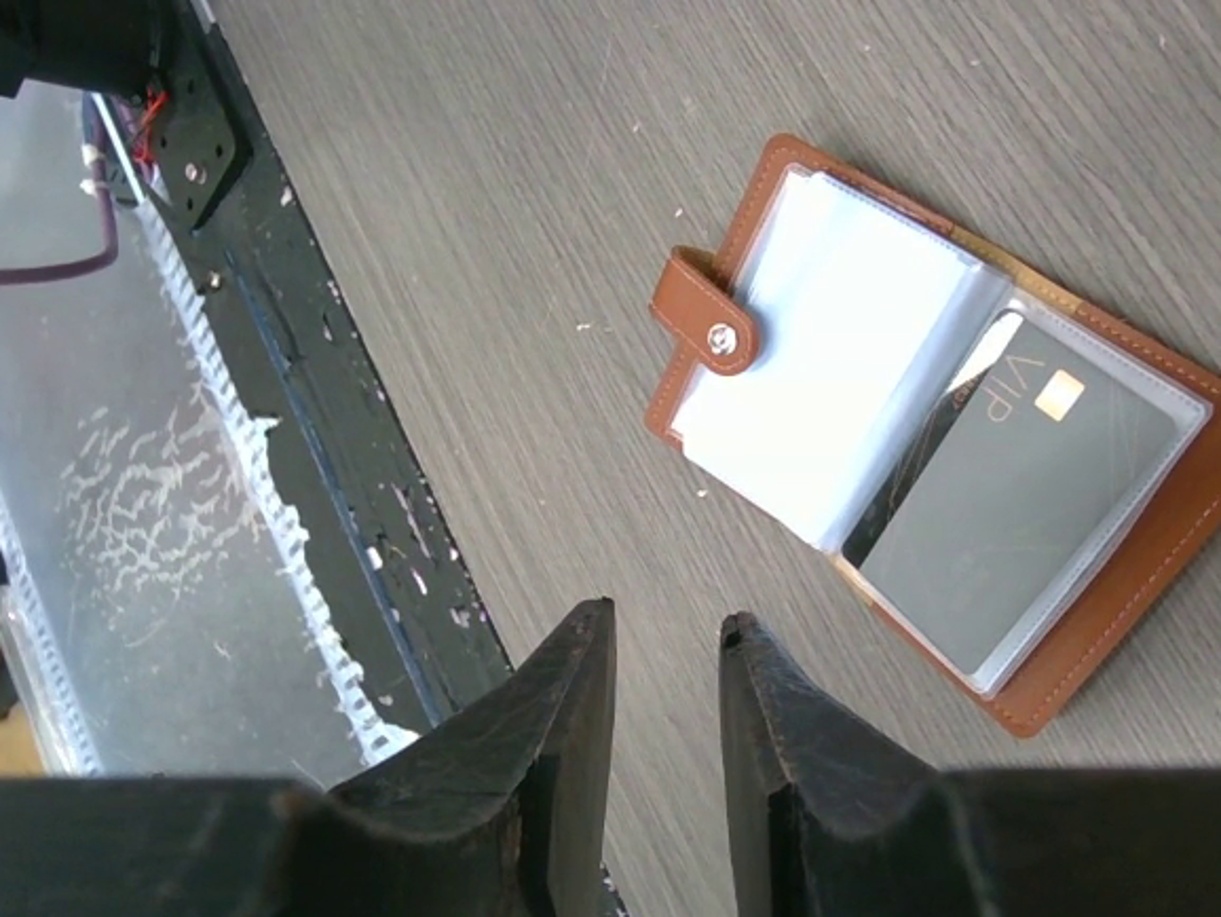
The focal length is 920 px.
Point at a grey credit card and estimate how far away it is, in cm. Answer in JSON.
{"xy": [1044, 453], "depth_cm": 23.2}
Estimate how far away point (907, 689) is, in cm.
28.4
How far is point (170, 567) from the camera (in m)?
0.559
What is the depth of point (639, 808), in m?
0.360
